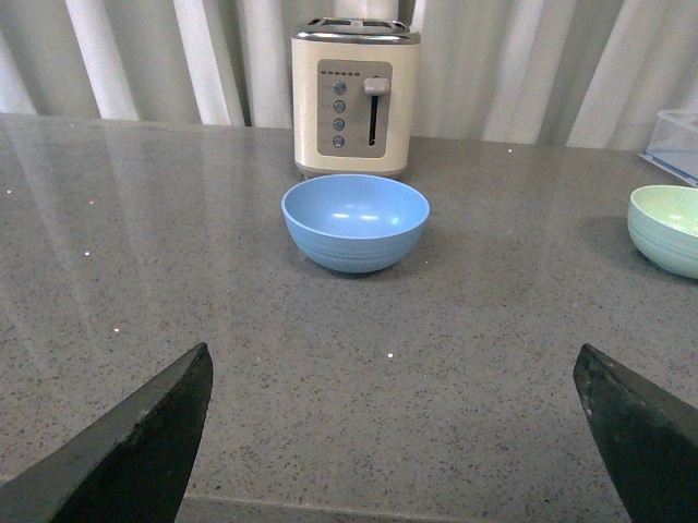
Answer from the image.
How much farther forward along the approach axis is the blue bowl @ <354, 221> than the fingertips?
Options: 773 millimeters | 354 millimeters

354 millimeters

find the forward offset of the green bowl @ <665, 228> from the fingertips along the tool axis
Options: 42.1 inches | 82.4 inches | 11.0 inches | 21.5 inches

11.0 inches

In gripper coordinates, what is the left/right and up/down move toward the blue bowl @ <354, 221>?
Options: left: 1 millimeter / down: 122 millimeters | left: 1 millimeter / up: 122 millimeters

left: 1 millimeter / down: 122 millimeters

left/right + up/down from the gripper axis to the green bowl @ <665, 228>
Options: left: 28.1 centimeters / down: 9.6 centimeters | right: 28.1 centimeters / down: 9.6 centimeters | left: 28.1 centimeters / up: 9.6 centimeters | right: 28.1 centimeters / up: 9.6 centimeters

right: 28.1 centimeters / down: 9.6 centimeters

